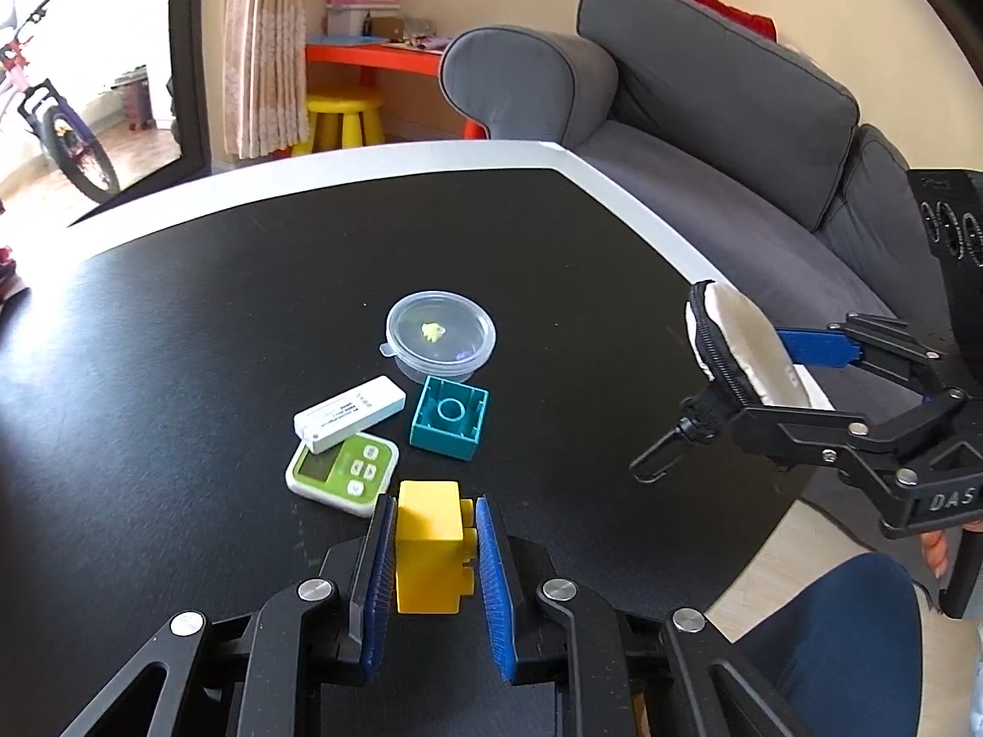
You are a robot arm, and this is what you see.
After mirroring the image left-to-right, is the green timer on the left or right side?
right
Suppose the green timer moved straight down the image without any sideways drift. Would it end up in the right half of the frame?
no
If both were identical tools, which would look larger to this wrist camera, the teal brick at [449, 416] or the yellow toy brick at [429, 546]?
the yellow toy brick
